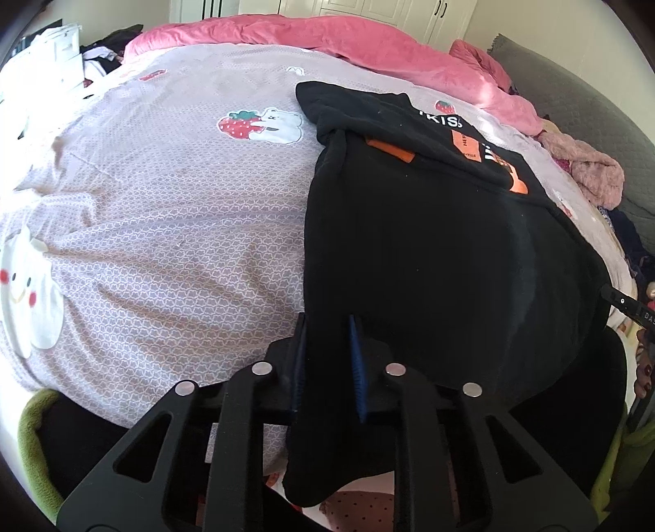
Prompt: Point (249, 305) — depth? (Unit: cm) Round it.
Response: 12

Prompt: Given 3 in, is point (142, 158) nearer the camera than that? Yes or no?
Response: no

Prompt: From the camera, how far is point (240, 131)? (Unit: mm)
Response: 211

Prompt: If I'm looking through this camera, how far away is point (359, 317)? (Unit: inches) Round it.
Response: 5

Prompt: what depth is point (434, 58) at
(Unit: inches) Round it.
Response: 17

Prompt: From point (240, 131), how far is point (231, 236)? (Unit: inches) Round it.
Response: 5

